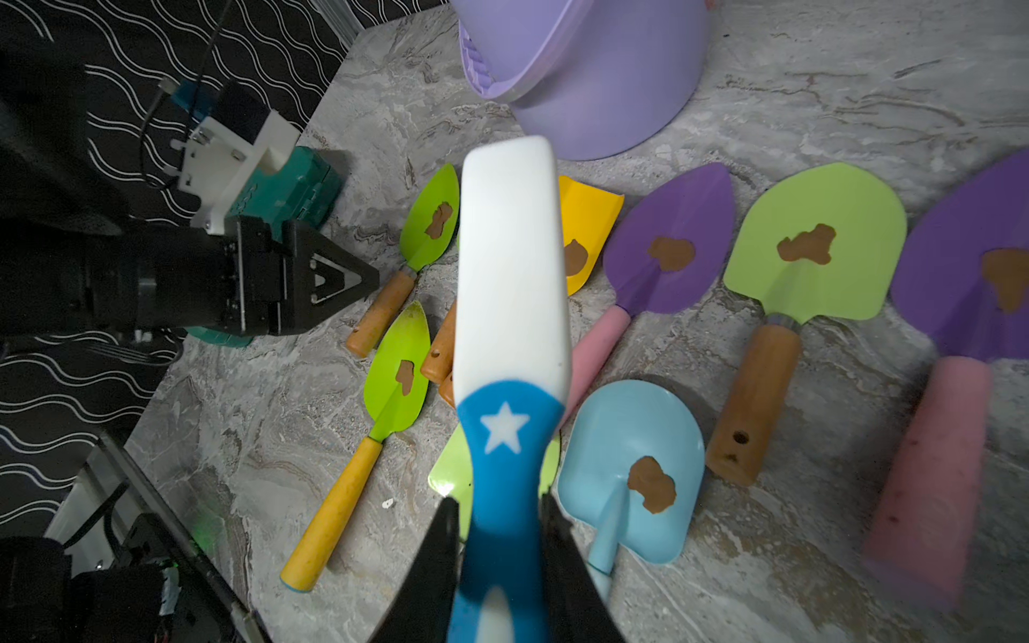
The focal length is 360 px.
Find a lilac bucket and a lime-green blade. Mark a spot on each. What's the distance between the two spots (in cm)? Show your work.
Lilac bucket: pixel (605, 79), depth ≈ 23.2 cm
Lime-green blade: pixel (834, 195), depth ≈ 21.9 cm
Gap across the image ≈ 15.4 cm
Depth gap = 23.2 − 21.9 = 1.3 cm
Total distance = √(gap across the image² + depth gap²) = √(15.4² + 1.3²) = 15.5 cm
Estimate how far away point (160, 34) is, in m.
0.48
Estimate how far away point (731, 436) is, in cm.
17.6
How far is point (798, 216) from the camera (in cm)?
22.5
